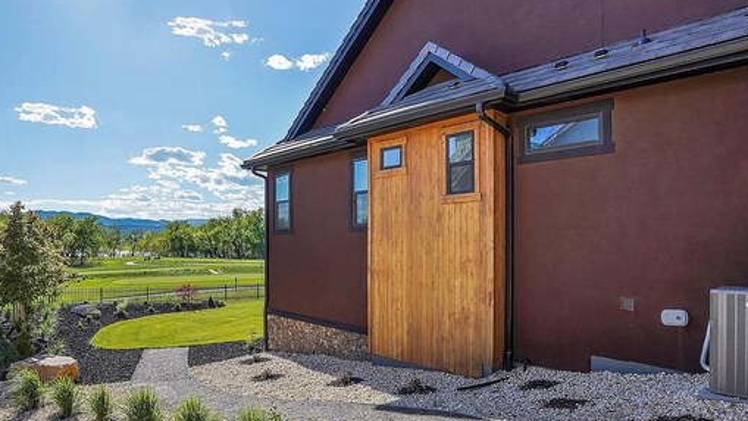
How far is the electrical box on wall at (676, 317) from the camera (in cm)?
576.6
